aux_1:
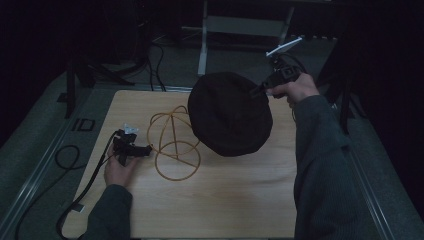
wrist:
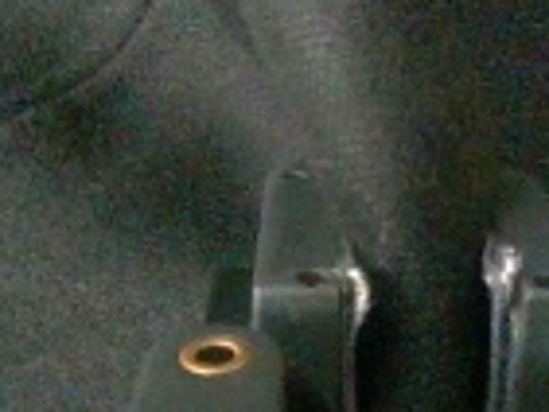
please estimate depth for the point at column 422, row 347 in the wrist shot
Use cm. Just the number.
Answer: 8.6
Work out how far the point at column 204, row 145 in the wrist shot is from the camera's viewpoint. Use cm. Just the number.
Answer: 16.4
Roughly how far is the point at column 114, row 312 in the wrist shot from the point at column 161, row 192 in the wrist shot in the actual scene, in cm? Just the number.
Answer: 2.4
